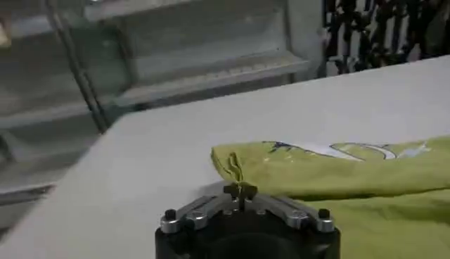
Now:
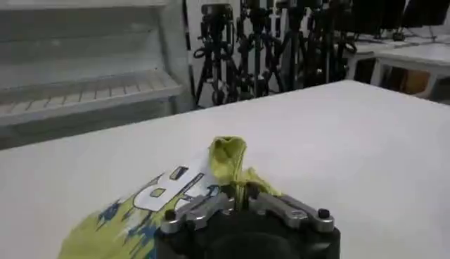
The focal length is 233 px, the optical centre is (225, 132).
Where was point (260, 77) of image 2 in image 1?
[399, 50]
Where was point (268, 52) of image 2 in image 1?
[412, 20]
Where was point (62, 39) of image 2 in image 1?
[202, 27]
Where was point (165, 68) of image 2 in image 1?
[288, 48]
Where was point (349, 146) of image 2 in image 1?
out of view
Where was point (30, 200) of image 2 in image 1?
[219, 132]
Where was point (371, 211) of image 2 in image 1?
out of view
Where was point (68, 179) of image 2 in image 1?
[242, 121]
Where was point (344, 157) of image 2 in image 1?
out of view
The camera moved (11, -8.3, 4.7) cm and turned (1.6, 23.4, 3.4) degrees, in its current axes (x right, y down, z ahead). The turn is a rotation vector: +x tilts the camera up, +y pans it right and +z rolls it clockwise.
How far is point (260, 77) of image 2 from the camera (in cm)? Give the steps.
Same point in image 1: (399, 50)
Lens distortion: small
Corrected for the turn = (399, 50) rotated by (-1.6, -23.4, -3.4) degrees = (276, 65)
Shift in x = 276 − 260 = 16 px
Pixels from centre = 276 − 225 = 51 px
Depth = (focal length × move right − pixels from centre × move ahead) / shift = (233 × 11 − 51 × 4.7) / 16 = (2563 − 239.7) / 16 = 2323.3 / 16 = 145.2 cm
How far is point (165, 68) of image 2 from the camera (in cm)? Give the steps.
Same point in image 1: (288, 48)
Lens distortion: small
Corrected for the turn = (288, 48) rotated by (-1.6, -23.4, -3.4) degrees = (186, 56)
Shift in x = 186 − 165 = 21 px
Pixels from centre = 186 − 225 = -39 px
Depth = (focal length × move right − pixels from centre × move ahead) / shift = (233 × 11 − (-39) × 4.7) / 21 = (2563 − (-183.3)) / 21 = 2746.3 / 21 = 130.8 cm
